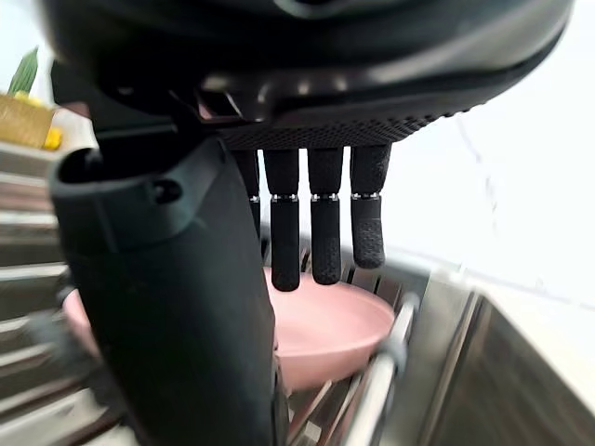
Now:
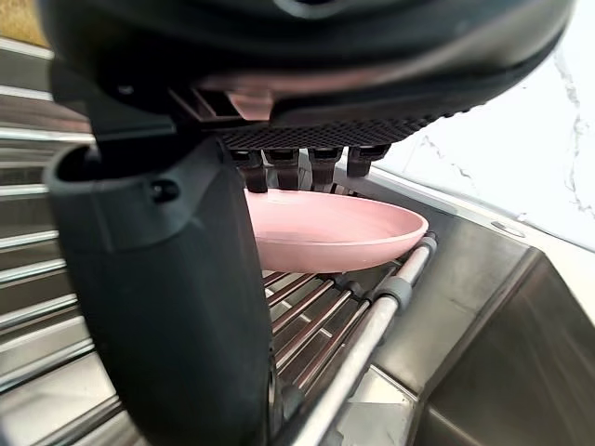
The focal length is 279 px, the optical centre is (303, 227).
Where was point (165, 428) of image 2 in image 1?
on the gripper
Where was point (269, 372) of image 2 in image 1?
on the gripper
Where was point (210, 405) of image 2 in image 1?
on the gripper
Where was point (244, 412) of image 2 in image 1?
on the gripper
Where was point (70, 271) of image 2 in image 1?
on the gripper
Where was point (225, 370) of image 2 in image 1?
on the gripper
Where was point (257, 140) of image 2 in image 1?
on the gripper
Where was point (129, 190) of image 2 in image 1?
on the gripper
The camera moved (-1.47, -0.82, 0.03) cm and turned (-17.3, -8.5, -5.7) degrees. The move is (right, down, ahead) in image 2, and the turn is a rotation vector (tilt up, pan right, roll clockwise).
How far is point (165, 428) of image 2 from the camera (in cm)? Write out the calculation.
In image 1: it moves with the camera, so can't triangulate
Depth by eye ~ 6.3 cm
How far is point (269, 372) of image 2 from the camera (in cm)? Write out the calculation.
In image 1: it moves with the camera, so can't triangulate
Depth by eye ~ 7.5 cm
